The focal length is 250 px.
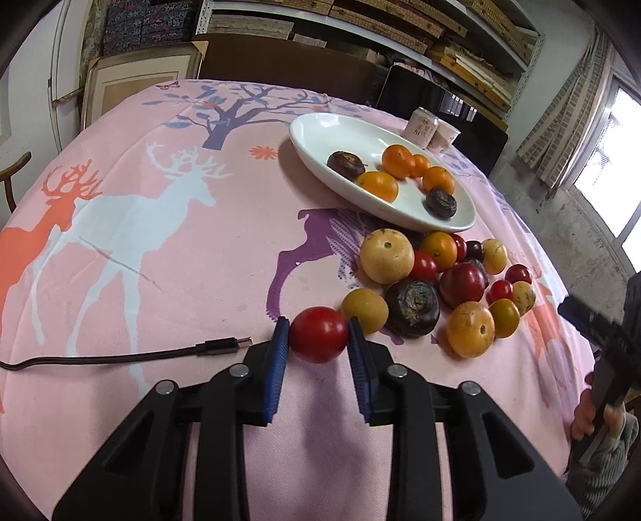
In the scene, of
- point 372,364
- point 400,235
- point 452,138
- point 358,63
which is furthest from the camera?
point 358,63

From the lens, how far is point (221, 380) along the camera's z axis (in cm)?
6.8

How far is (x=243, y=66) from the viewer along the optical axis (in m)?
0.807

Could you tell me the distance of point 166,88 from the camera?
1.189 feet

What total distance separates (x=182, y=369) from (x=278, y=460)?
65mm

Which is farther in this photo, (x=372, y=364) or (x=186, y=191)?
(x=186, y=191)

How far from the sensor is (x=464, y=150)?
1.197 meters

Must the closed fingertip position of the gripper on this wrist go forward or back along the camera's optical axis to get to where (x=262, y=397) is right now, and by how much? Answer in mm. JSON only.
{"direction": "back", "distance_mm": 65}

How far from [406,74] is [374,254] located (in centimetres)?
120.1

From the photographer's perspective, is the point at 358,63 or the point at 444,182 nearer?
the point at 444,182

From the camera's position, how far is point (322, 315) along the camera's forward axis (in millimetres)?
114

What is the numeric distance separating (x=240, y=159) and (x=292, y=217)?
0.101m

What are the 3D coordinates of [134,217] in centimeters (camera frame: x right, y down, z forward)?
(-13.8, -3.5, 14.7)

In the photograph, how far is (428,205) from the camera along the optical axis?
10.81 inches

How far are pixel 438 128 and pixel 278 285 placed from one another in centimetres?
54.7

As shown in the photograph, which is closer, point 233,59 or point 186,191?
point 186,191

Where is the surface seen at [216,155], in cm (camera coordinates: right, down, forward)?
(-10.8, -11.7, 23.1)

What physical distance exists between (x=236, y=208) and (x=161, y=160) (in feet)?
0.354

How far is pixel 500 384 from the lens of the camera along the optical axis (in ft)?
0.495

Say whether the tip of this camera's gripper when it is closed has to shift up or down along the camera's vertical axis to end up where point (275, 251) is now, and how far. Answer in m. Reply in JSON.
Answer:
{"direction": "up", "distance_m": 0.044}

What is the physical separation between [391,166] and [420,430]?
0.973 ft

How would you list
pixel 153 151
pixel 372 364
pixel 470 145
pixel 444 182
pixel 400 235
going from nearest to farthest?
pixel 372 364 < pixel 400 235 < pixel 153 151 < pixel 444 182 < pixel 470 145

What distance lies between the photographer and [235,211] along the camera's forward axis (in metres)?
0.187

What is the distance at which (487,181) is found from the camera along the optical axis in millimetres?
507

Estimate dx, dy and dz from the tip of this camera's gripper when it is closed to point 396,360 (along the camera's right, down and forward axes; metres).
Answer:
(0.052, 0.028, 0.016)

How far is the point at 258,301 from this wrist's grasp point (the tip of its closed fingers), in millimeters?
40

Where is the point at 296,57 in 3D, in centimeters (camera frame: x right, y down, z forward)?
(-9.3, -94.4, 82.8)
